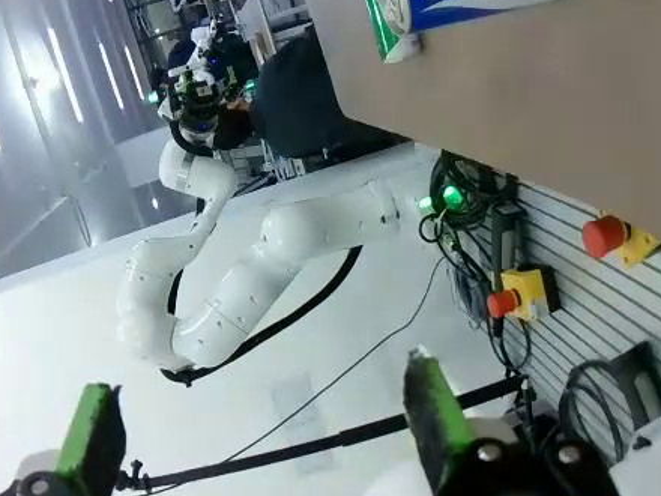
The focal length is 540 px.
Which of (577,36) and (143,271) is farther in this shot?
(143,271)

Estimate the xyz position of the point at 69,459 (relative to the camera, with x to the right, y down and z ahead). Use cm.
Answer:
(-5.1, 4.3, 9.4)

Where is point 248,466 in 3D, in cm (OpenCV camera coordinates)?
(-10.8, 30.4, 70.6)

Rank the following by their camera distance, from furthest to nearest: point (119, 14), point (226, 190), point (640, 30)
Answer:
point (119, 14) → point (226, 190) → point (640, 30)

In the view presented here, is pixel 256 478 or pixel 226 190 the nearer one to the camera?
pixel 226 190

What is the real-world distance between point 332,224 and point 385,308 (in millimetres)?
1304

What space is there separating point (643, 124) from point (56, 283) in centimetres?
204.7

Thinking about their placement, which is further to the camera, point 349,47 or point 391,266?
point 391,266

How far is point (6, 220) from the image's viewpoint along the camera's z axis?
2806mm

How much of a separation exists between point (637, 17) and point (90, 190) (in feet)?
15.92

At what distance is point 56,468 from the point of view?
0.09 m

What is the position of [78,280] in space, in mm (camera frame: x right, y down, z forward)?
(-963, 130, 1926)

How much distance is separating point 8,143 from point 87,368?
1.88 meters

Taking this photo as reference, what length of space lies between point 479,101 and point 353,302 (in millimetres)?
1699

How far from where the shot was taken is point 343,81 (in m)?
1.07

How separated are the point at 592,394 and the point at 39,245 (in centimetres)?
337.1

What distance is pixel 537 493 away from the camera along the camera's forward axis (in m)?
0.10

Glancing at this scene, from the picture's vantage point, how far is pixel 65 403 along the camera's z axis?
205.7 cm

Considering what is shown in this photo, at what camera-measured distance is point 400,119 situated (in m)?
0.82

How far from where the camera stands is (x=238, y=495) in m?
2.38

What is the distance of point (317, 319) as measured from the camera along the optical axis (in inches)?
86.33

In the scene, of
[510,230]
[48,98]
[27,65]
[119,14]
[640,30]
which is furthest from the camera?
[119,14]

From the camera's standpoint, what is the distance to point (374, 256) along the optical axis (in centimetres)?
217.0
